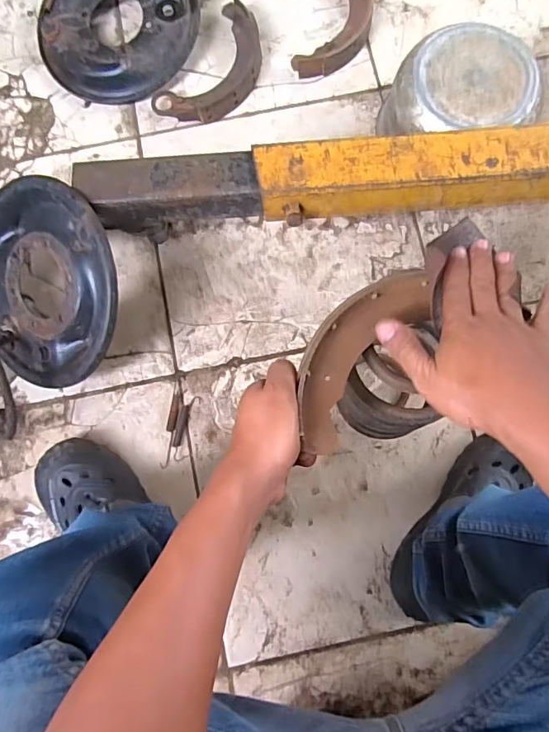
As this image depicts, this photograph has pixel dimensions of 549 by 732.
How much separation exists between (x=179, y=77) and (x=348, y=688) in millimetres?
942

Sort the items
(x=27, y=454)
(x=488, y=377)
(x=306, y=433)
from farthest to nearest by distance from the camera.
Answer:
(x=27, y=454)
(x=306, y=433)
(x=488, y=377)

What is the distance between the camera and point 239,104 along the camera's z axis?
0.80 meters

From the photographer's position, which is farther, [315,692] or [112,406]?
[112,406]

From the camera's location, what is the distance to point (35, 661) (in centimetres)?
30.3

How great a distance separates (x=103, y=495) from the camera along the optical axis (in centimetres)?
64.9

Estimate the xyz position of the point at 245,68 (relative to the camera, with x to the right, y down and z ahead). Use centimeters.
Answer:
(-4.5, -47.3, 78.5)

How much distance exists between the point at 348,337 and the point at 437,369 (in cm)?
8.2

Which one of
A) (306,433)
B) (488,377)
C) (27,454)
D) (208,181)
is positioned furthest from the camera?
(27,454)

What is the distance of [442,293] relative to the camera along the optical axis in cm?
38.9

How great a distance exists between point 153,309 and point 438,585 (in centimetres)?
53.8

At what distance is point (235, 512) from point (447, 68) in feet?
2.14

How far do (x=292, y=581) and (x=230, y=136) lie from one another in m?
0.68

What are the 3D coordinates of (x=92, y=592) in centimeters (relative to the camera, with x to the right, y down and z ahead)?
(-15.7, 19.6, 43.7)

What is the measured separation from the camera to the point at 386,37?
2.645ft

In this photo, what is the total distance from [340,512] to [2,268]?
0.59 m

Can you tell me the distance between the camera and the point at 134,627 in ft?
0.90

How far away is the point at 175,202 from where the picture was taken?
24.44 inches

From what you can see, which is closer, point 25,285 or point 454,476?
point 454,476

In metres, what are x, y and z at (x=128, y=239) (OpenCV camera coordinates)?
(-0.227, -0.198, 0.782)

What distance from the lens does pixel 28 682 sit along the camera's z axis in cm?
29.0

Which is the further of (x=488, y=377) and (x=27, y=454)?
(x=27, y=454)

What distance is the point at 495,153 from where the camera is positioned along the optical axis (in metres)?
0.59
